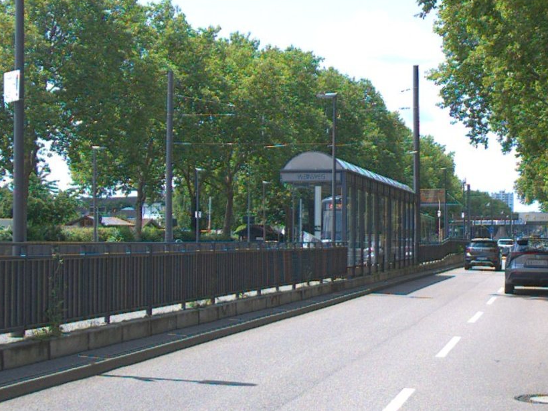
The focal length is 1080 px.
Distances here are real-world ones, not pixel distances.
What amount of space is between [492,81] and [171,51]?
3065 cm

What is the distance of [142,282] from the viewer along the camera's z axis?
14.3m

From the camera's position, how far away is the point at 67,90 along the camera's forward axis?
69.3 metres

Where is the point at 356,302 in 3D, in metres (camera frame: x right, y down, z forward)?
(1.92, 2.15, 25.02)

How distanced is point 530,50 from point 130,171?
3817cm

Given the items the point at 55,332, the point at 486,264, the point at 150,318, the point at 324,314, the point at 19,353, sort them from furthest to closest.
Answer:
the point at 486,264, the point at 324,314, the point at 150,318, the point at 55,332, the point at 19,353

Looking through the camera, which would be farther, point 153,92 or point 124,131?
point 124,131

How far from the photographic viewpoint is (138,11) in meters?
65.9

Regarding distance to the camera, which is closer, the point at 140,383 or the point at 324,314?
the point at 140,383

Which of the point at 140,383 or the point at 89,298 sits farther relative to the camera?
the point at 89,298

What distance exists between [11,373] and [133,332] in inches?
122

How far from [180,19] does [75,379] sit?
71.5 m

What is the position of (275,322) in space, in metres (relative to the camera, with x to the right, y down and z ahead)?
(0.02, 1.94, 18.73)

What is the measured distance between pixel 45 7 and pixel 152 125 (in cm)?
1643

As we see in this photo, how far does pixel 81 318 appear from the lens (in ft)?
41.3

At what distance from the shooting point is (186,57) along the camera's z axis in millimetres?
79303

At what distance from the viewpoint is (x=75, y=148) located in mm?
63696

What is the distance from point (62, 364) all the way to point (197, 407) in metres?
2.44

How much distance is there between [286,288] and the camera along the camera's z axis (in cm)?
2335

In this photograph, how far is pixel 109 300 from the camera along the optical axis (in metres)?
13.3

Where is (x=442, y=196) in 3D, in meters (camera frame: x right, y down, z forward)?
(9.50, -0.49, 60.31)

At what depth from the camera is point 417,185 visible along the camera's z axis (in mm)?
48793

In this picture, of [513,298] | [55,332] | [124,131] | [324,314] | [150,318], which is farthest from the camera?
[124,131]
